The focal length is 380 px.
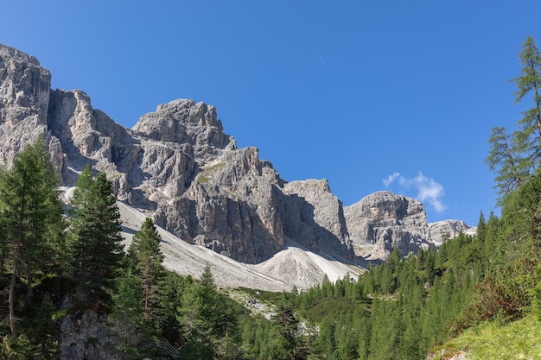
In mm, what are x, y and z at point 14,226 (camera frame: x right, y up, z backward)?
(-18947, -3451, -28188)

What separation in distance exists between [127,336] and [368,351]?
6288cm

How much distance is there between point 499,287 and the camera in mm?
25703

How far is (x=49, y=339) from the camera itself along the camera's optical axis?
26766 mm

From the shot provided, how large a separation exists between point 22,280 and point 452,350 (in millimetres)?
32201

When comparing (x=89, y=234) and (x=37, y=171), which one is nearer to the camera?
(x=37, y=171)

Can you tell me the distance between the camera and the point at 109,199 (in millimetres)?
38156

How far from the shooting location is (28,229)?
28375 mm

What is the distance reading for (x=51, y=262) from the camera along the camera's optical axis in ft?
116

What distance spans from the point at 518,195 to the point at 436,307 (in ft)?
159

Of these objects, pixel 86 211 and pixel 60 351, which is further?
pixel 86 211

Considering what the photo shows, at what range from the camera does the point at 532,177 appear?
30.2 m

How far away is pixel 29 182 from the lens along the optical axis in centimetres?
2852

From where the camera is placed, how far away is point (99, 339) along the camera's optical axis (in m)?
31.6

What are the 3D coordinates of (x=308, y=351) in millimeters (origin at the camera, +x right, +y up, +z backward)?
(5541, -25349, -56188)

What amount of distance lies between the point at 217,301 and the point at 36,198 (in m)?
30.6

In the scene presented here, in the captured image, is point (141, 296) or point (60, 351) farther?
point (141, 296)

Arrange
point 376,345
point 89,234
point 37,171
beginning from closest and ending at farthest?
point 37,171 < point 89,234 < point 376,345

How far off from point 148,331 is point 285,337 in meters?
25.6

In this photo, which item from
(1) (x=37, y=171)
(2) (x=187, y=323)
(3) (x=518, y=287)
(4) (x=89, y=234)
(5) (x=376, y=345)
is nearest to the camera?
(3) (x=518, y=287)

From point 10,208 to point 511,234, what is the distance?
43091 mm

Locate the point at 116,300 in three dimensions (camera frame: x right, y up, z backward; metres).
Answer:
(-12.34, -9.68, -30.50)

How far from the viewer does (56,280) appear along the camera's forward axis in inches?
1326
